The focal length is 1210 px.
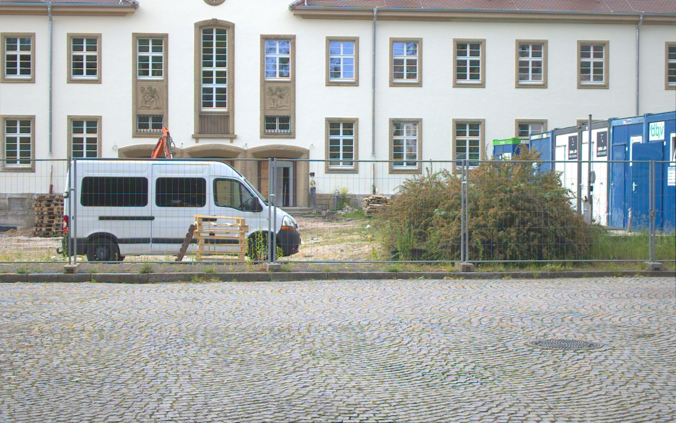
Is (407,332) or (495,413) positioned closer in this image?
(495,413)

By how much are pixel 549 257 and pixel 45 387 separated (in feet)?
47.5

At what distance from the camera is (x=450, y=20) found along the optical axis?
56.0 m

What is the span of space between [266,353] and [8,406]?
3.20 metres

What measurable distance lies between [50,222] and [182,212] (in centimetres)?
1866

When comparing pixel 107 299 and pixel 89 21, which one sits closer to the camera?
pixel 107 299

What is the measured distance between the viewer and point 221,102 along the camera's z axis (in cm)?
5558

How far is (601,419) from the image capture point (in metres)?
7.98

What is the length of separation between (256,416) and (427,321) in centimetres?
568

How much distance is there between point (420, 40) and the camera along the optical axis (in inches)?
2206

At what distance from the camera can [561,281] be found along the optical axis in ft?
64.4

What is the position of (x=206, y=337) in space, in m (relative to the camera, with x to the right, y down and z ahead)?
(-1.29, 1.29, 12.06)

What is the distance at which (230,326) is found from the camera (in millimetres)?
13106

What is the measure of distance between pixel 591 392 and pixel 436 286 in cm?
884

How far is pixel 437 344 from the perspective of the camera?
11.6m

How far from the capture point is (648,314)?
14.3 meters

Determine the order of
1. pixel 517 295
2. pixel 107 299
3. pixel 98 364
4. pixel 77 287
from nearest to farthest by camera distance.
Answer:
1. pixel 98 364
2. pixel 107 299
3. pixel 517 295
4. pixel 77 287

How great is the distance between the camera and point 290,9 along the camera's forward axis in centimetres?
5542

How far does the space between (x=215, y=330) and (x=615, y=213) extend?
1964cm

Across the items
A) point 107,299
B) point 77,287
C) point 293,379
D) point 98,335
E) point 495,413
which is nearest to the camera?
point 495,413

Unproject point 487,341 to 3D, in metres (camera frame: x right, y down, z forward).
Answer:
(1.48, 1.31, 11.81)

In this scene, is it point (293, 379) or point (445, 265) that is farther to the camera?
point (445, 265)

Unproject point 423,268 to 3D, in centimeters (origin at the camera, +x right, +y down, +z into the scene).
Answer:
(157, 109, 2154)
